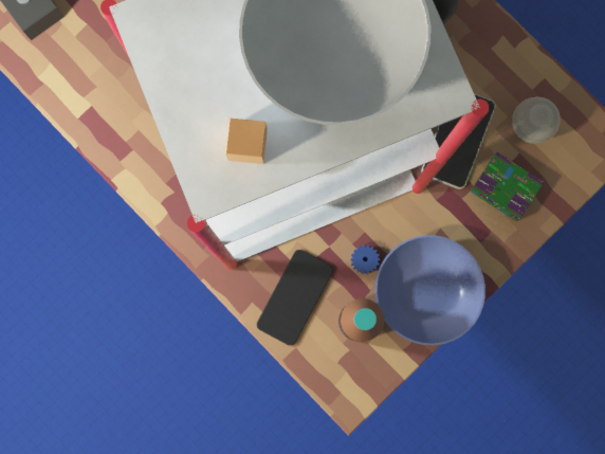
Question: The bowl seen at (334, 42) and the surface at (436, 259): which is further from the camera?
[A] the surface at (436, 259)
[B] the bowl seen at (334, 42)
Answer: A

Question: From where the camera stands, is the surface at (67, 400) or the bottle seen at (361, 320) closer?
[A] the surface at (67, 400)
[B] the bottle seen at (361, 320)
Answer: B

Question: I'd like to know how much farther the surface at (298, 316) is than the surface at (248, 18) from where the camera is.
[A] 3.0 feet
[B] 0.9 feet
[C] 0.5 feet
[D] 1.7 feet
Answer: D

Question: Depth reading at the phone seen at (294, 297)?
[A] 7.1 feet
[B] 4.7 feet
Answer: B

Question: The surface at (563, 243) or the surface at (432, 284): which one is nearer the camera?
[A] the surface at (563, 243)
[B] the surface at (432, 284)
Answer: B

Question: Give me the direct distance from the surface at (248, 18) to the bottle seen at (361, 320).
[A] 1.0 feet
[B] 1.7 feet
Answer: B

